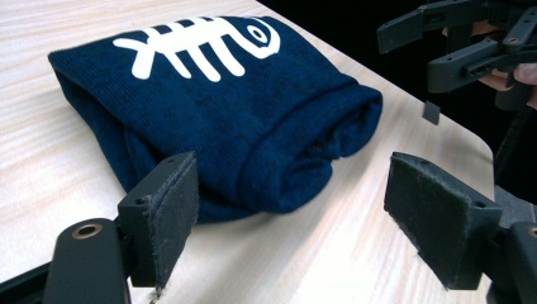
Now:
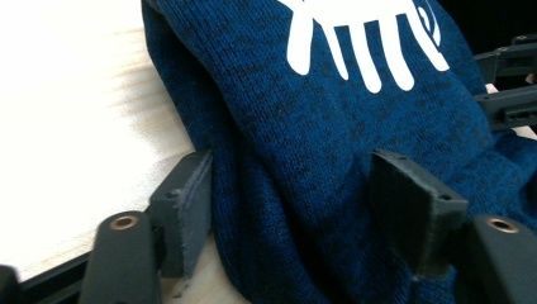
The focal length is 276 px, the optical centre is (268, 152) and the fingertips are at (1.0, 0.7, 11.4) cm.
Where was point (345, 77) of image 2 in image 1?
[187, 77]
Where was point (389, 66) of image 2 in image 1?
[224, 65]
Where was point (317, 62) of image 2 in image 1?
[157, 71]
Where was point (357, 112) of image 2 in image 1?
[203, 92]
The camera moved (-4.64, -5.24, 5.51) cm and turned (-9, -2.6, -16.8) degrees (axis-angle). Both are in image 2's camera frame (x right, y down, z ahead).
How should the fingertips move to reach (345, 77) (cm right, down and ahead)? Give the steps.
Match in image 1: (187, 77)
Lens distortion: small
Corrected for the turn = (187, 77) rotated by (9, 2.6, 16.8) degrees = (228, 10)
Disparity in x = 228 − 345 = -117 px
Pixels from centre = 228 − 268 = -40 px
Depth = (focal length × move right − pixels from centre × move ahead) / disparity = (276 × (-4.64) − (-40) × 5.51) / (-117) = (-1280.64 − (-220.4)) / (-117) = -1060.24 / (-117) = 9.1 cm
Right of the camera = (x − centre x) × depth / focal length = (345 − 268) × 9.1 / 276 = 2.5 cm
Down from the camera = (y − centre y) × depth / focal length = (77 − 152) × 9.1 / 276 = -2.5 cm
Offset = (right, down, depth) − fingertips = (2.5, -2.5, 9.1) − (1.0, 0.7, 11.4) = (1.5, -3.2, -2.3) cm
Between the fingers? no
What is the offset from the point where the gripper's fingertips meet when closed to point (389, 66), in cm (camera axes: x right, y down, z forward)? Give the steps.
Match in image 1: (224, 65)
Lens distortion: small
Corrected for the turn = (224, 65) rotated by (9, 2.6, 16.8) degrees = (269, 7)
Disparity in x = 269 − 389 = -120 px
Pixels from centre = 269 − 268 = 1 px
Depth = (focal length × move right − pixels from centre × move ahead) / disparity = (276 × (-4.64) − 1 × 5.51) / (-120) = (-1280.64 − 5.51) / (-120) = -1286.15 / (-120) = 10.7 cm
Right of the camera = (x − centre x) × depth / focal length = (389 − 268) × 10.7 / 276 = 4.7 cm
Down from the camera = (y − centre y) × depth / focal length = (66 − 152) × 10.7 / 276 = -3.3 cm
Offset = (right, down, depth) − fingertips = (4.7, -3.3, 10.7) − (1.0, 0.7, 11.4) = (3.7, -4.0, -0.7) cm
Between the fingers? no
